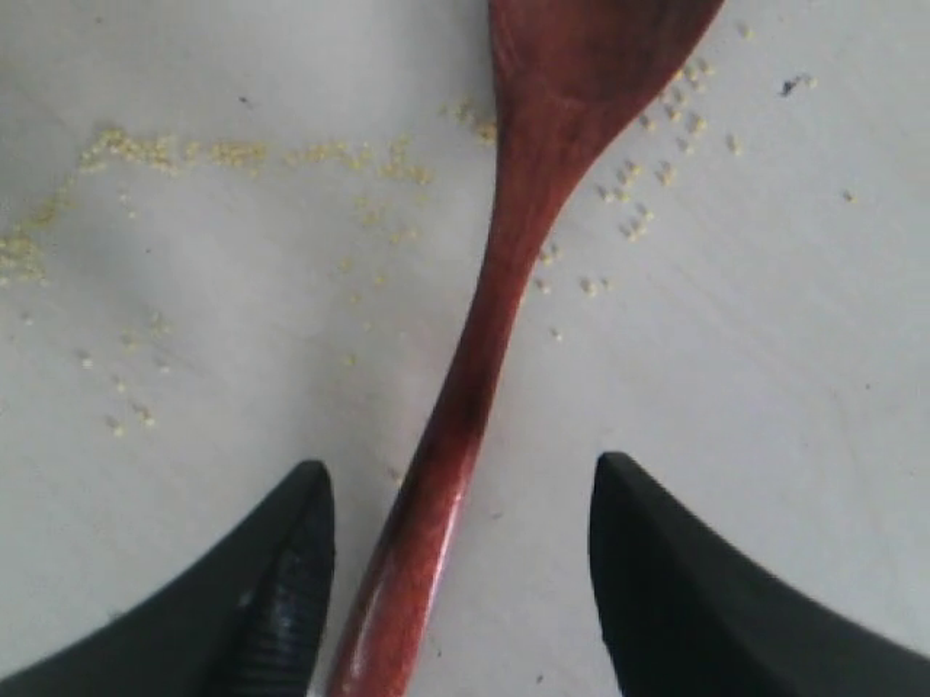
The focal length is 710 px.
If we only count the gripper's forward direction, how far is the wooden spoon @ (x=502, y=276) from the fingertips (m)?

About 0.029 m, forward only.

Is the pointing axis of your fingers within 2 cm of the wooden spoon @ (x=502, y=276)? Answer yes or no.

no

